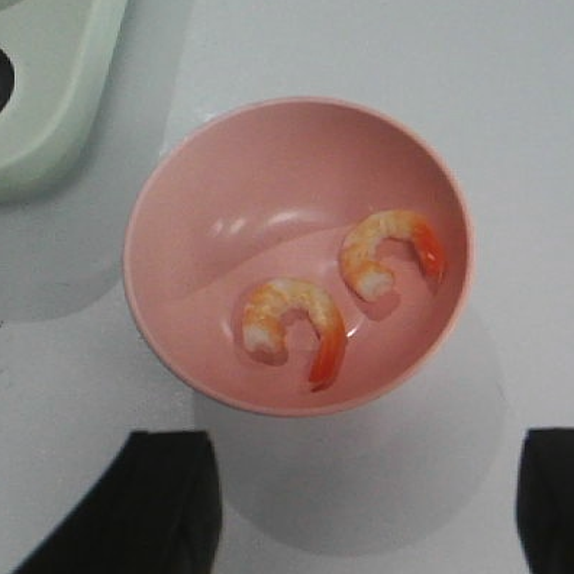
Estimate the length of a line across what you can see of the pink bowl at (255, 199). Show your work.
Actual size ≈ 13.4 cm
Opposite edges: (123, 257), (471, 257)
Apparent size = 471 - 123 = 348 px
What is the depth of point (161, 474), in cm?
10.1
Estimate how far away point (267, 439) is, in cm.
30.8
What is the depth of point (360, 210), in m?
0.331
